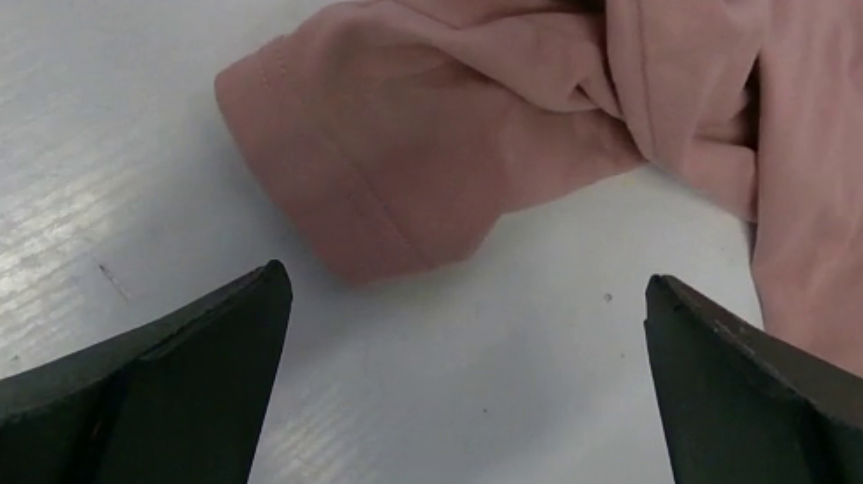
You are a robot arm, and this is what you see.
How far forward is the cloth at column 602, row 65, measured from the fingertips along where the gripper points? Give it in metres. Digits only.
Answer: 0.076
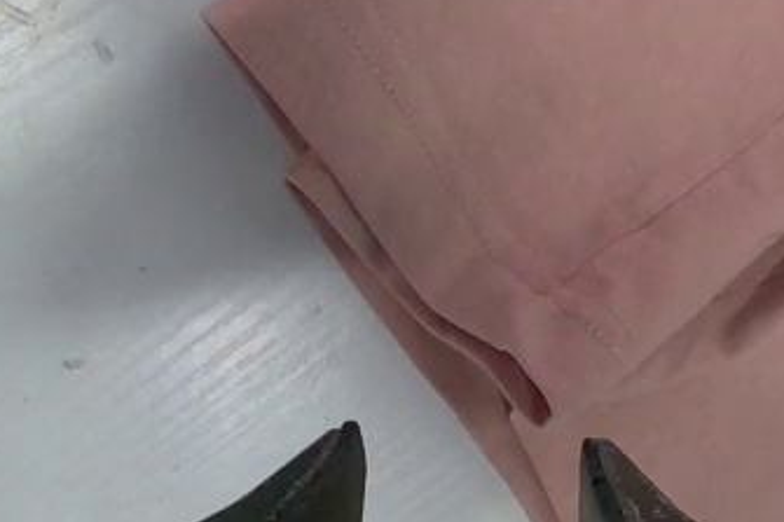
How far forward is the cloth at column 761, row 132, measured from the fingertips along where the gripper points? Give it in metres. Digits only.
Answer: 0.102
